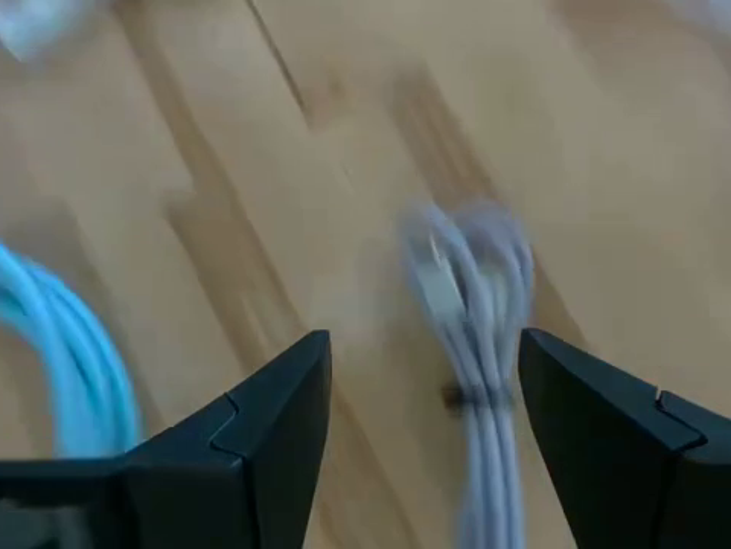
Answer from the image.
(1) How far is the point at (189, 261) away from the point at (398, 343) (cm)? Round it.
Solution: 7 cm
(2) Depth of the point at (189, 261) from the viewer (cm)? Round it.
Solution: 17 cm
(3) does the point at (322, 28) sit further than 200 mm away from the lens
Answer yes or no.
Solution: No
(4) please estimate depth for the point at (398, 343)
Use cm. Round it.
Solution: 15 cm
